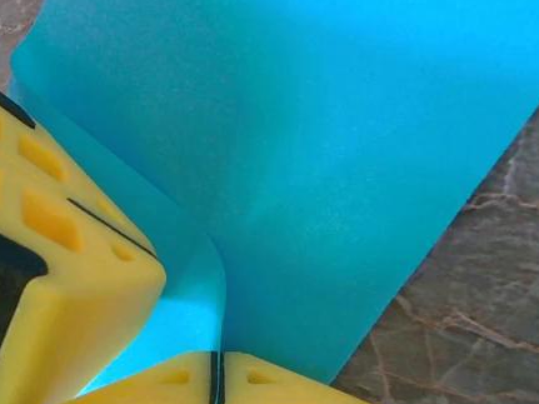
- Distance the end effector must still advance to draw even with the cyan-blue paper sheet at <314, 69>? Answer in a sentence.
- Along where the gripper points, the separation between its tips and the cyan-blue paper sheet at <314, 69> is 1.1 cm.
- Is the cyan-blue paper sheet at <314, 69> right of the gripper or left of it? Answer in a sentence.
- In the photo, the cyan-blue paper sheet at <314, 69> is found to the right of the gripper.
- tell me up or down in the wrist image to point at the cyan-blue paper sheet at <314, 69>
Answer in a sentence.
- As shown by the wrist cam, the gripper reaches the cyan-blue paper sheet at <314, 69> in aim by moving up.
